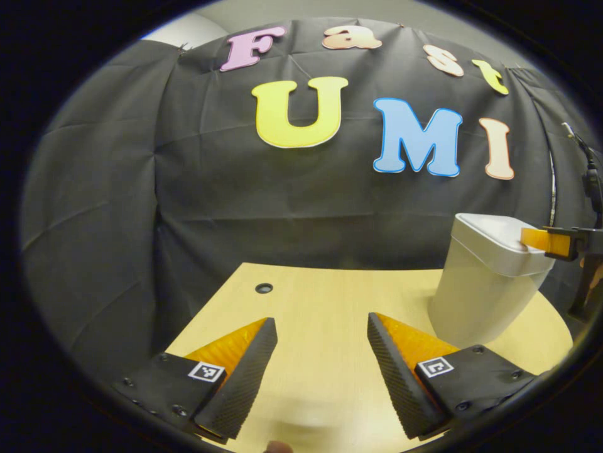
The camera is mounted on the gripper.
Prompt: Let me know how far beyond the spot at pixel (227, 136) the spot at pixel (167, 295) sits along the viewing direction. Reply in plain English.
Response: The spot at pixel (167, 295) sits deeper in the scene than the spot at pixel (227, 136), by 19 cm.

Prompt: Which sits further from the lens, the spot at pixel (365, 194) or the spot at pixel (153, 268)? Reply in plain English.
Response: Of the spot at pixel (153, 268) and the spot at pixel (365, 194), the one with the larger depth is the spot at pixel (153, 268).

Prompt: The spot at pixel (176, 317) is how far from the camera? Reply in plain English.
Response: The depth of the spot at pixel (176, 317) is 91 cm.

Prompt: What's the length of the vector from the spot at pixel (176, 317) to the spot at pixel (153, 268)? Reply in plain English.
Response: Taking depth into account, the spot at pixel (176, 317) and the spot at pixel (153, 268) are 38 cm apart.

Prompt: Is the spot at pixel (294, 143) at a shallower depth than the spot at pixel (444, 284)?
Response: No

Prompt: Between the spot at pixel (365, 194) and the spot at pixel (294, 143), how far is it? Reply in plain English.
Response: Straight-line distance, the spot at pixel (294, 143) to the spot at pixel (365, 194): 33 cm.

